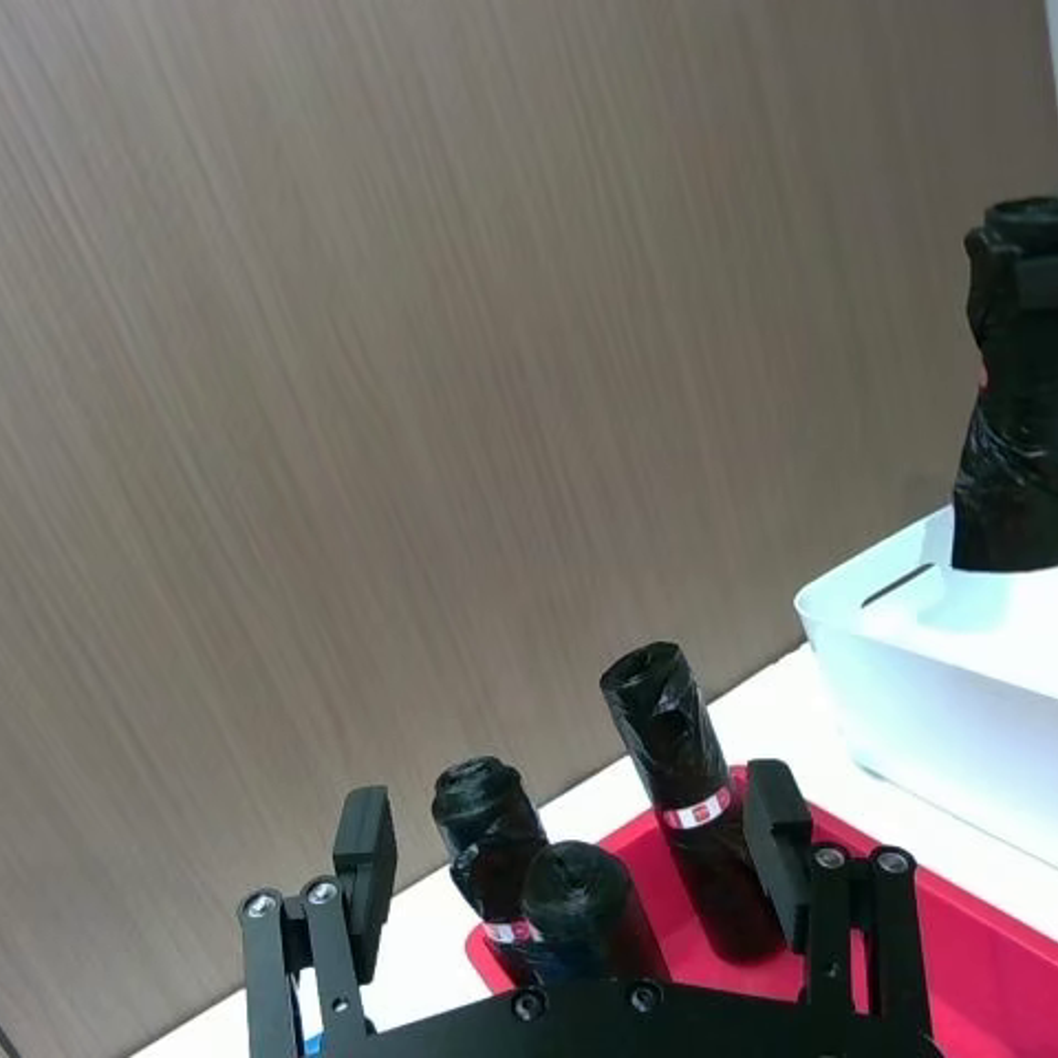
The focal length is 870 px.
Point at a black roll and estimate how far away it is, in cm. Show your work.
Location: (649, 684)
Edges: (635, 652), (755, 957)
Size in the image = √((755 − 635)² + (957 − 652)²) = 328 px
True size ≈ 16.1 cm
Depth = focal length × true size ÷ size in the image = 870 × 16.1 ÷ 328 = 42.7 cm
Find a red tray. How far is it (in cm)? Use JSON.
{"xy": [1010, 992], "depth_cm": 33.6}
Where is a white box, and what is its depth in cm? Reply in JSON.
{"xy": [1054, 704], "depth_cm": 37.3}
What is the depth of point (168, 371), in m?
0.47
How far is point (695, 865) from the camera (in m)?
0.41
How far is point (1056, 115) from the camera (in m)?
0.76
